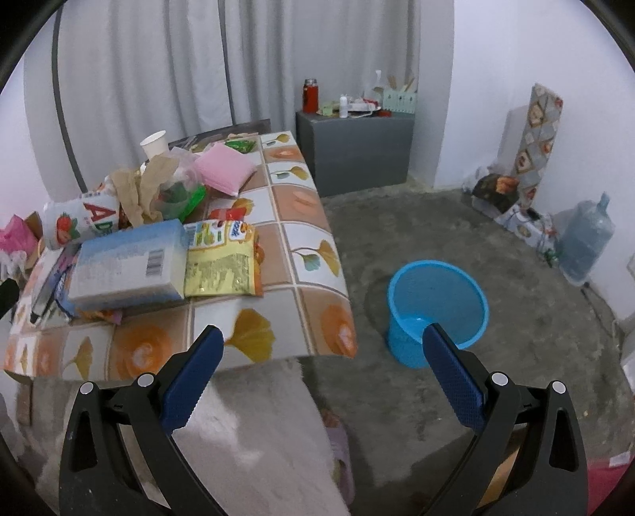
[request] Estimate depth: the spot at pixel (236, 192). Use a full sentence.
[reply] The spot at pixel (236, 192) appears at a camera distance of 12.1 inches.
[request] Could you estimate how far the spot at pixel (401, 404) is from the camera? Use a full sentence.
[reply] The range from the camera to the spot at pixel (401, 404) is 20.7 inches.
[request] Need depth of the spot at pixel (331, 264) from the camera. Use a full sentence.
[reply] From where the picture was taken, the spot at pixel (331, 264) is about 10.2 inches away.
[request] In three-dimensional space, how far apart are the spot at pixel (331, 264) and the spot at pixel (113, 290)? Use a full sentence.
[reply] Measured in 3D, the distance from the spot at pixel (331, 264) to the spot at pixel (113, 290) is 8.4 inches.
